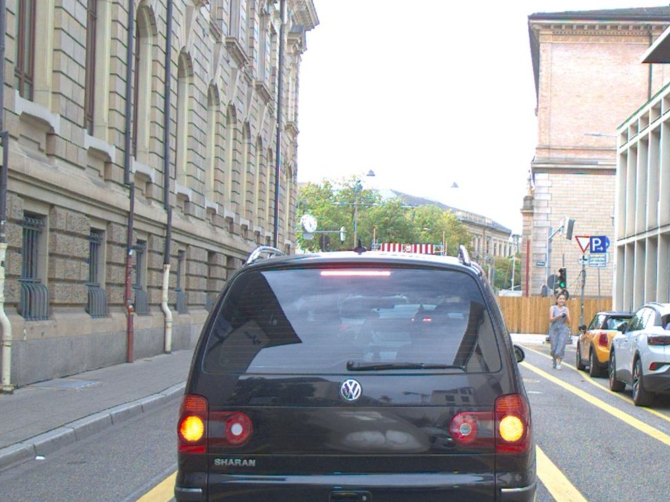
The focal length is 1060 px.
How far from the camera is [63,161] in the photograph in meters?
18.5

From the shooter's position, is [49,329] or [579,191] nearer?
[49,329]

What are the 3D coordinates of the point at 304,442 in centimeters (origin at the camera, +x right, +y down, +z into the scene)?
(-13, 80, 468)

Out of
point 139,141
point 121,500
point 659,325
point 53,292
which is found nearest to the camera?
point 121,500

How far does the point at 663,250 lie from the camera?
36248 millimetres

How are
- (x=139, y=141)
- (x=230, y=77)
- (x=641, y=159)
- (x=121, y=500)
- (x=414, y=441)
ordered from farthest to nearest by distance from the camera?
1. (x=641, y=159)
2. (x=230, y=77)
3. (x=139, y=141)
4. (x=121, y=500)
5. (x=414, y=441)

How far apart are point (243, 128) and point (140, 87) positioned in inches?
505

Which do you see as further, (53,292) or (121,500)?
(53,292)

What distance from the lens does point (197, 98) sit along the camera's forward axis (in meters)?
30.0

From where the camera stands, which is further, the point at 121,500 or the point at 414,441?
the point at 121,500

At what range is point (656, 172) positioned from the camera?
38.3 m

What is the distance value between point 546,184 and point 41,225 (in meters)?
49.7

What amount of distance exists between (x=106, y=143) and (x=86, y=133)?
101cm

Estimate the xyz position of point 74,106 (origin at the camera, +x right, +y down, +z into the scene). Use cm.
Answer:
(-448, -237, 1902)

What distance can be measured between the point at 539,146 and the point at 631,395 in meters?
47.2

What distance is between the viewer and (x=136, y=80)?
23.2 m

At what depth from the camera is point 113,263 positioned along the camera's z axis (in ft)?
70.5

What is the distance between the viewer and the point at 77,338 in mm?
18845

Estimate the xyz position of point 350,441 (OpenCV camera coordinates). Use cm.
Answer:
(7, 80, 469)

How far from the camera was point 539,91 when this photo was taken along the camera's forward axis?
64323 mm

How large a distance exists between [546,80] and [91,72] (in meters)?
46.7

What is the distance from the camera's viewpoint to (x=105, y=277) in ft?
70.0

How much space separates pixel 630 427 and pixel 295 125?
1506 inches
